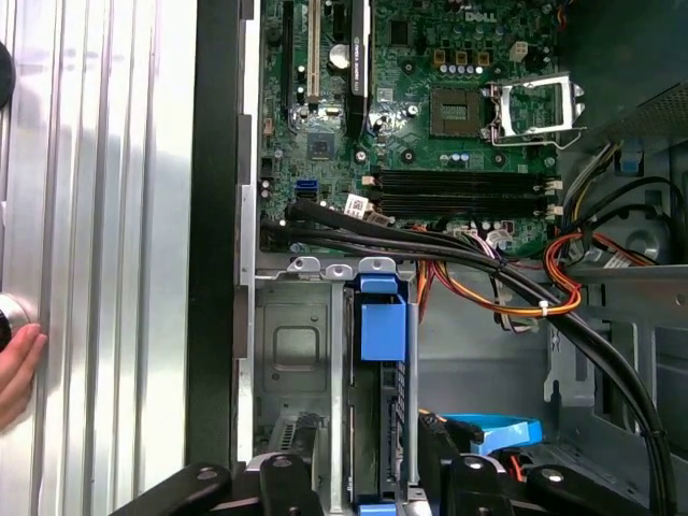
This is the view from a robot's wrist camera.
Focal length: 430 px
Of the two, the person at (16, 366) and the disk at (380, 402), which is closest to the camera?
The disk is nearer the lens.

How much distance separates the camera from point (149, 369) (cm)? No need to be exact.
I'd say 34 centimeters.

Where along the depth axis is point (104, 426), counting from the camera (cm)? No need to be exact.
The depth is 34 centimeters.

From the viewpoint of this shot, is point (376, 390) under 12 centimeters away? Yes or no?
No

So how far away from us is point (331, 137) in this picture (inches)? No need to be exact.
The camera is 13 inches from point (331, 137).

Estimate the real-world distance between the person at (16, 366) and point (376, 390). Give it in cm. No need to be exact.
Around 29 centimeters.

